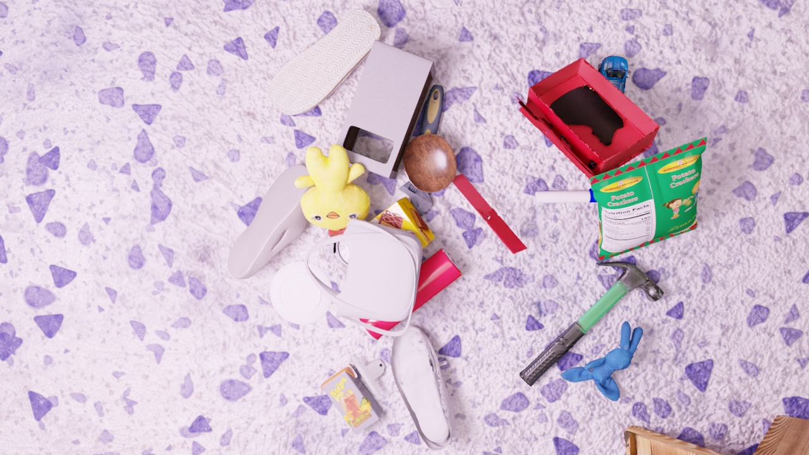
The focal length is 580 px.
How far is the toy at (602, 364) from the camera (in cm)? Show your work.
Endpoints: (639, 326), (608, 398)
True size ≈ 15.4 cm
Size in pixels = √((639 − 608)² + (398 − 326)²) = 78 px
Distance = focal length × true size ÷ size in pixels = 580 × 15.4 ÷ 78 = 114.5 cm
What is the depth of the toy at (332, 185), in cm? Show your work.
Endpoints: (332, 145), (332, 235)
True size ≈ 17.2 cm
Size in pixels = 235 − 145 = 90 px
Distance = focal length × true size ÷ size in pixels = 580 × 17.2 ÷ 90 = 110.8 cm
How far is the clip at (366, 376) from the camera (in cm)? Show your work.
Endpoints: (374, 359), (374, 397)
True size ≈ 8.0 cm
Size in pixels = 397 − 359 = 38 px
Distance = focal length × true size ÷ size in pixels = 580 × 8.0 ÷ 38 = 122.1 cm
